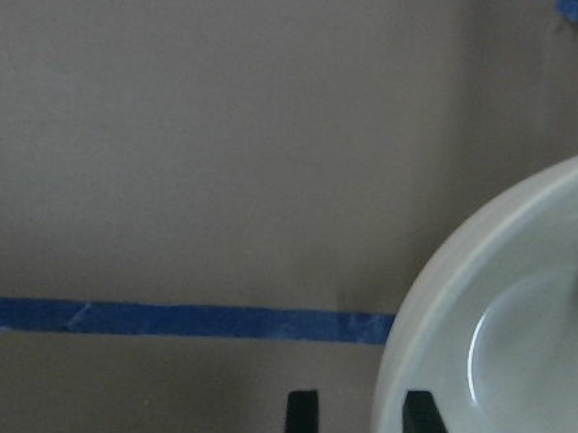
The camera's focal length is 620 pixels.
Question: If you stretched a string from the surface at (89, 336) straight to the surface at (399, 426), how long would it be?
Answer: 4.0 inches

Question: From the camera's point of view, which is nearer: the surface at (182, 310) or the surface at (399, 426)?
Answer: the surface at (399, 426)

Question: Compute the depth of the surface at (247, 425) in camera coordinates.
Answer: 7.7 inches

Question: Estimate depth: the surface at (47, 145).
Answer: 7.0 inches

